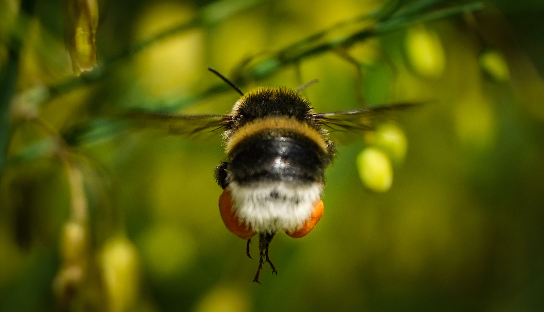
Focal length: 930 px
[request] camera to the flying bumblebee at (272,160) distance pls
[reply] Approximately 78 mm.
